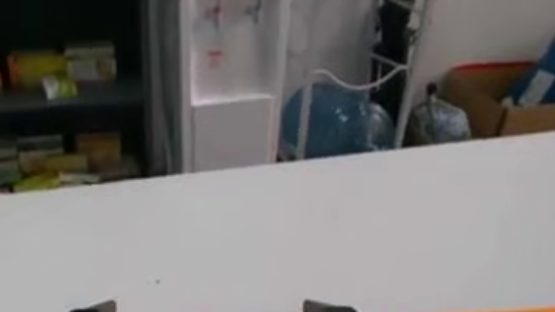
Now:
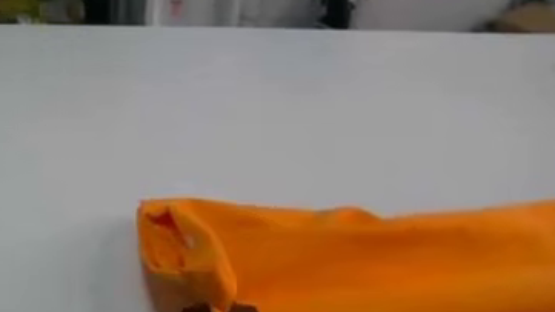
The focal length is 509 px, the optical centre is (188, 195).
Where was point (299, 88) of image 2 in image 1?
[421, 300]
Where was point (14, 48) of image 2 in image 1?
out of view
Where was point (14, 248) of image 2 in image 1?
out of view
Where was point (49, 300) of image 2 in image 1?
out of view
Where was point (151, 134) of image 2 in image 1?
out of view
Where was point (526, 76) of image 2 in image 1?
out of view
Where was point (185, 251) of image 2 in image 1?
out of view
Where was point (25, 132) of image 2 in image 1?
out of view
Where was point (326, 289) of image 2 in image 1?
out of view
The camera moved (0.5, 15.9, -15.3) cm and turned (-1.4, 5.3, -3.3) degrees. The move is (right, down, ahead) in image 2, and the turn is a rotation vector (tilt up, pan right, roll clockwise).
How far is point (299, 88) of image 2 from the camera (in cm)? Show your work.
Match in image 1: (421, 300)
Lens distortion: small
Without the rotation = (421, 300) rotated by (1.4, -5.3, 3.3) degrees = (360, 295)
Disparity in y = 295 - 88 = 207 px
Pixels from centre = 295 - 195 = 100 px
Depth = (focal length * move down - pixels from centre * move ahead) / disparity = (509 * 15.9 - 100 * (-15.3)) / 207 = (8093.1 - (-1530)) / 207 = 9623.1 / 207 = 46.5 cm
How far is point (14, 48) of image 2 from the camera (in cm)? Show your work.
Match in image 1: out of view, so can't triangulate
Depth by eye ≈ 47.8 cm
